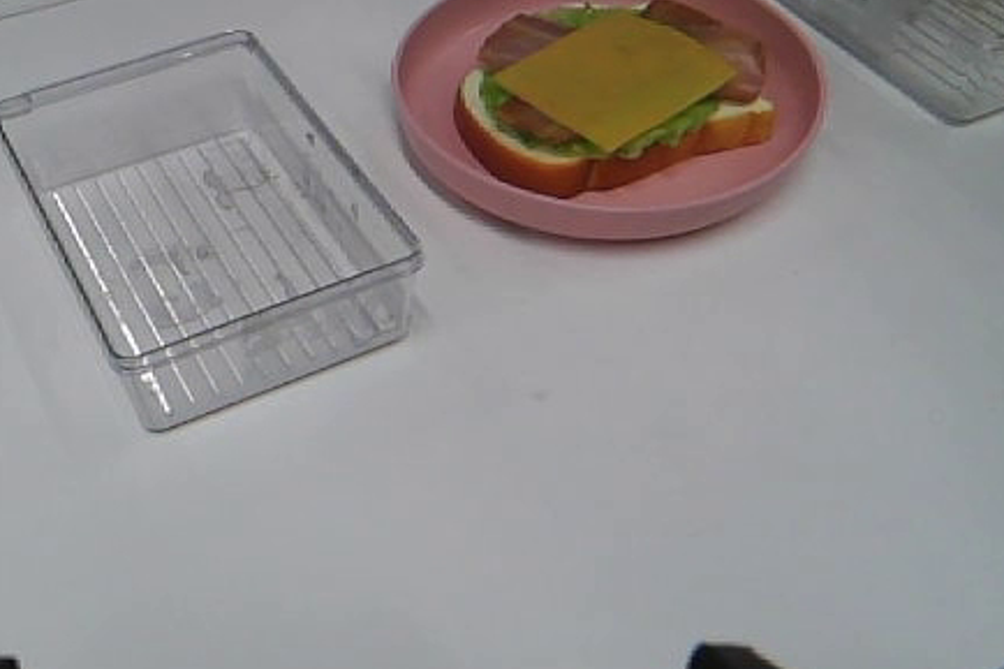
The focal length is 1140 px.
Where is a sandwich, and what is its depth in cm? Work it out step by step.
Location: (588, 98)
Edges: (457, 120), (765, 65)
Apparent size = sqrt((765 - 457)^2 + (120 - 65)^2) = 313 px
Real size: about 15.4 cm
Depth = focal length * real size / apparent size = 1140 * 15.4 / 313 = 56.1 cm
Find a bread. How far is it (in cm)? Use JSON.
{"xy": [741, 123], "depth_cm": 55.2}
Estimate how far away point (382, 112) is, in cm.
60.3
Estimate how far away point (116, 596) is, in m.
0.417
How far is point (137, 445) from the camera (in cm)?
46.3
